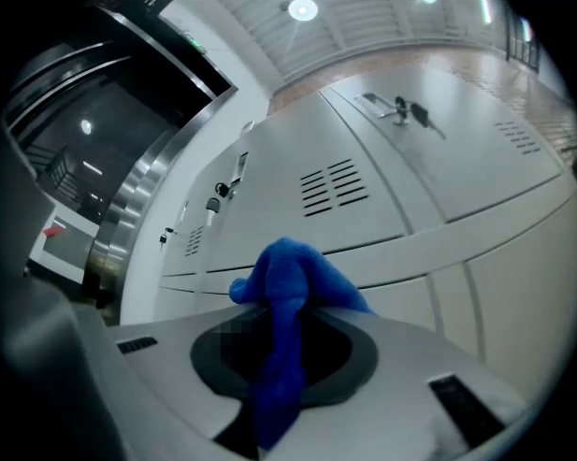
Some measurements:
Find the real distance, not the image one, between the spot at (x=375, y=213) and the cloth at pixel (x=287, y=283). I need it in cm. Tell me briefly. The spot at (x=375, y=213) and the cloth at pixel (x=287, y=283) sit about 9.3 cm from each other.
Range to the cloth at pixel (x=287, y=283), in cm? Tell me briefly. Along the camera's viewing axis, the cloth at pixel (x=287, y=283) is 9.8 cm out.
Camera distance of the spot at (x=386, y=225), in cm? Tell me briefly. From where the picture was taken, the spot at (x=386, y=225) is about 10.1 cm away.
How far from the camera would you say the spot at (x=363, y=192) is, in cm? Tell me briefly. The camera sees the spot at (x=363, y=192) at a depth of 12.3 cm.
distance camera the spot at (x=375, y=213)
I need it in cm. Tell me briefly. The range from the camera to the spot at (x=375, y=213) is 11.0 cm.
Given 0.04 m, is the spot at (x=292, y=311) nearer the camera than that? Nope.
